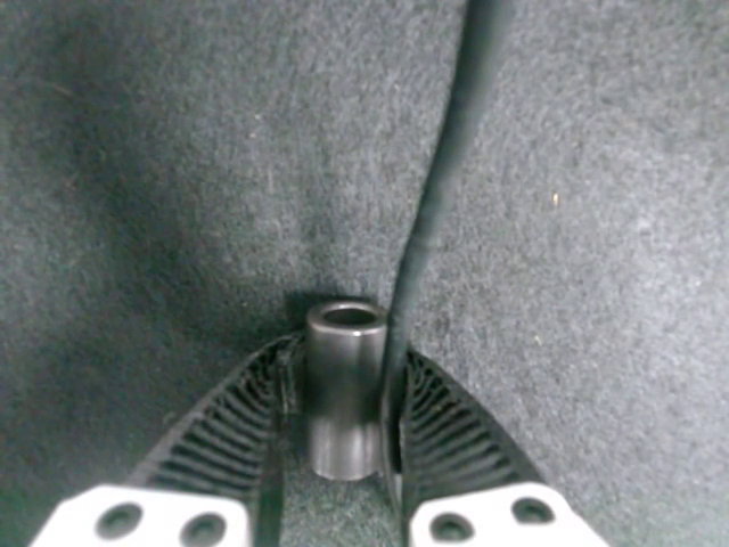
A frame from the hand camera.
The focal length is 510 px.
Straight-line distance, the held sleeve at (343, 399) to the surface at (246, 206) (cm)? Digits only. 5.0
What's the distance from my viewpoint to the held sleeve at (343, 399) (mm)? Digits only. 114
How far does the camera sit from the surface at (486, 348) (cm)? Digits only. 12.7
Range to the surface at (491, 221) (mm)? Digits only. 120
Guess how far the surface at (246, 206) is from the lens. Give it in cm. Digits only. 12.1
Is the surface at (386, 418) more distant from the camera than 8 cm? yes
